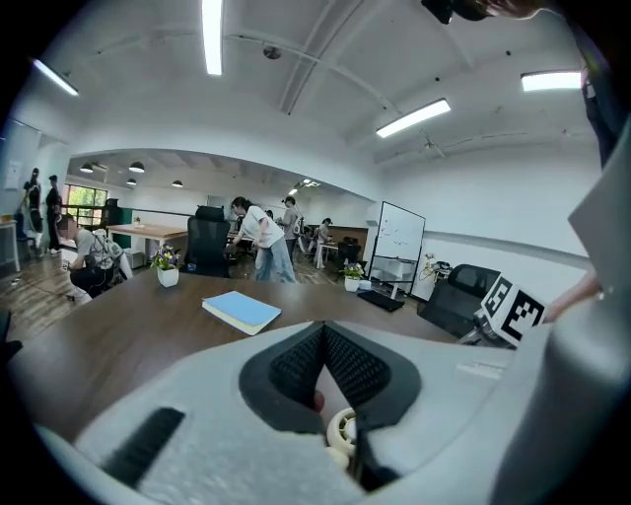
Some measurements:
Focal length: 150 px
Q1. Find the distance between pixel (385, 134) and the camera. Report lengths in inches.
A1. I'd say 78.3 in.

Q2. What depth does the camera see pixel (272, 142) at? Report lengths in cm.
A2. Its depth is about 245.8 cm.

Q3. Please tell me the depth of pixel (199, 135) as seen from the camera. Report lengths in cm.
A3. Approximately 185.9 cm.

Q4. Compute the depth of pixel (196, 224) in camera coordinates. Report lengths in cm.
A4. Its depth is about 144.0 cm.

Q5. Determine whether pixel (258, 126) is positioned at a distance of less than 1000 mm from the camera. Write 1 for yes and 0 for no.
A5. 0

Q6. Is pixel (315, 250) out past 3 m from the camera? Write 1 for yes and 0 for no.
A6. 1

